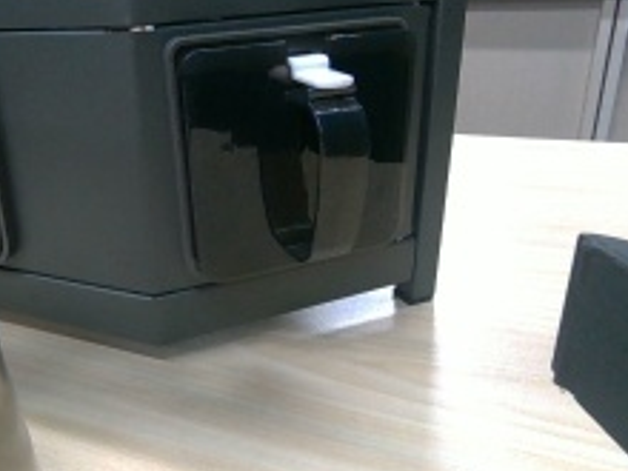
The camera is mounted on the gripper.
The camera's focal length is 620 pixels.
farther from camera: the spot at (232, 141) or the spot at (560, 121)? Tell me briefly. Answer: The spot at (560, 121).
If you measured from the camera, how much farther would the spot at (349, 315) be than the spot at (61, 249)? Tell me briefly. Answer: Roughly 0.025 meters farther from the camera.
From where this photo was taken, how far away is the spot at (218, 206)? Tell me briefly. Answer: Close to 0.115 meters.
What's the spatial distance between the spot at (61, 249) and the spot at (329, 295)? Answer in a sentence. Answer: I get 0.060 meters.
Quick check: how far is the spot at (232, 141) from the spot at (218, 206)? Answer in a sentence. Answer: I get 0.013 meters.
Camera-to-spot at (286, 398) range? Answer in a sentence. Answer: I'd say 0.121 meters.
